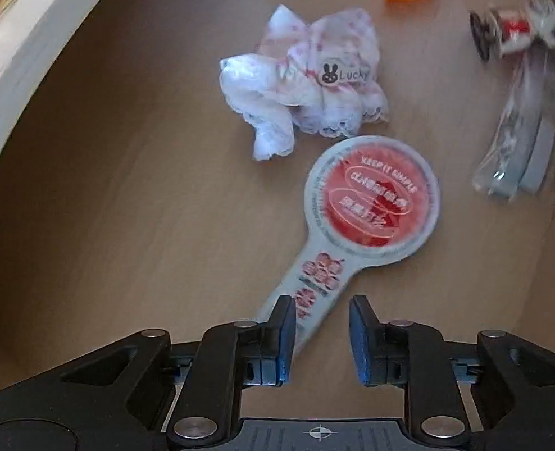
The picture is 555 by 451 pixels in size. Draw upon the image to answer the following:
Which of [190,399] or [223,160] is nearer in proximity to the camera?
[190,399]

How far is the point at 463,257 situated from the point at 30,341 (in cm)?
26.0

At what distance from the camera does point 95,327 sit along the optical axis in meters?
0.221

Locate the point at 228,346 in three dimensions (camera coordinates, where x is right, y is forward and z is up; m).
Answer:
(-0.011, 0.092, -0.027)

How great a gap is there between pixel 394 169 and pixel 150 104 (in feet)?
0.497

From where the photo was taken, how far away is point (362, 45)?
0.692 ft

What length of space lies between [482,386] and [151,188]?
0.657ft

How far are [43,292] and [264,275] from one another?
0.141m

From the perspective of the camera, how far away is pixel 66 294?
22.7 centimetres

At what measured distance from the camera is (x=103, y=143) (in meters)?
0.245

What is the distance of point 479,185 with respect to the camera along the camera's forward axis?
20.8 centimetres

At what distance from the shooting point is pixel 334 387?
7.74 inches

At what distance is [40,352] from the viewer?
22.2 centimetres

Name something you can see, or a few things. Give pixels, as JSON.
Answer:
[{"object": "round red paddle", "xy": [376, 192]}, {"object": "drawer", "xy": [36, 69]}, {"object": "white lacy cloth", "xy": [311, 80]}]

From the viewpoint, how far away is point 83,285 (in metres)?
0.227

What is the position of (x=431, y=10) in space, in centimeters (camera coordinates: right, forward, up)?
(9.8, 23.6, 14.1)

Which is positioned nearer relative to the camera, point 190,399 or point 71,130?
point 190,399
